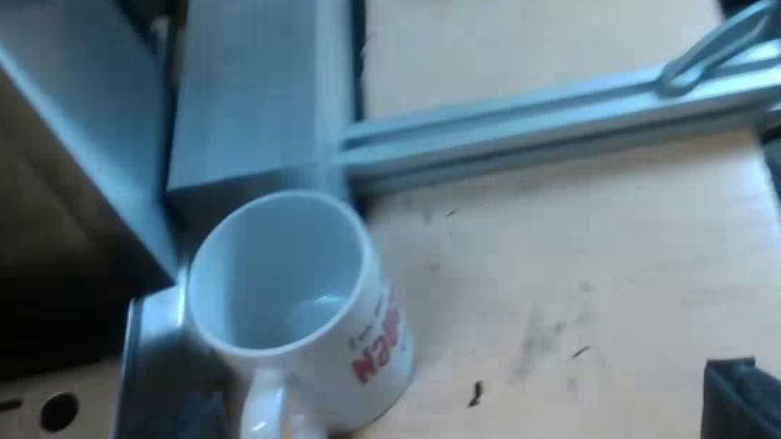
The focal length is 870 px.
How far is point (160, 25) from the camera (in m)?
0.495
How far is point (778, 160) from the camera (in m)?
1.446
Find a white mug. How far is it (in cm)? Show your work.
Pixel: (291, 299)
Opposite edges: (253, 202), (338, 431)
Apparent span = sqrt((338 - 253)^2 + (431 - 202)^2) = 244 px
Physical span: about 11.6 cm
Depth = focal length * physical span / apparent span = 870 * 11.6 / 244 = 41.4 cm
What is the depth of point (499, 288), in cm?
45.7
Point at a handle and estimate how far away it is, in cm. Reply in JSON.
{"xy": [283, 435], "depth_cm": 36.4}
